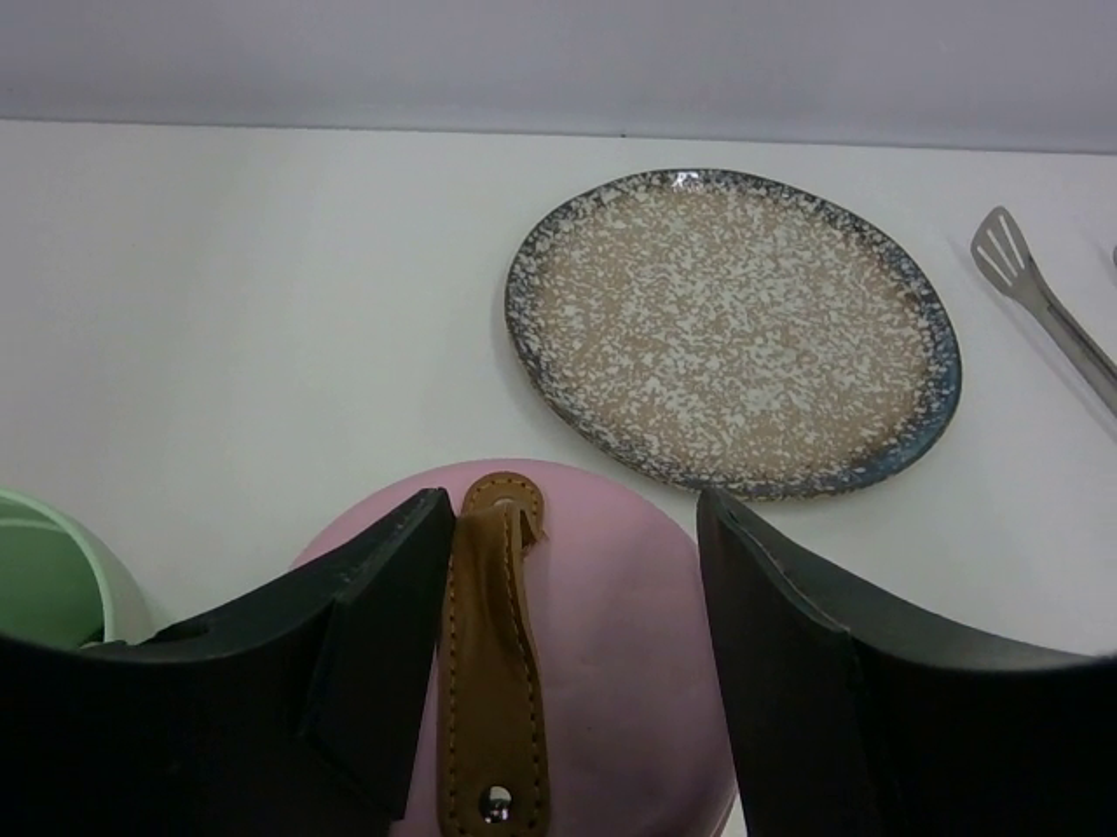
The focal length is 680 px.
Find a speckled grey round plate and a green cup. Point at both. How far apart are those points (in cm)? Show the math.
Speckled grey round plate: at (726, 330), depth ≈ 41.8 cm
Green cup: at (67, 592), depth ≈ 20.6 cm
Difference in the image plane ≈ 27.3 cm
Depth difference = 41.8 - 20.6 = 21.2 cm
Total distance = sqrt(difference in the image plane^2 + depth difference^2) = sqrt(27.3^2 + 21.2^2) = 34.6 cm
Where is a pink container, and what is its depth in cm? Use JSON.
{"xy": [637, 741], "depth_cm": 13.4}
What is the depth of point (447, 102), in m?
0.55
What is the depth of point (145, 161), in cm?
49.6
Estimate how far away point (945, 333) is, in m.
0.41
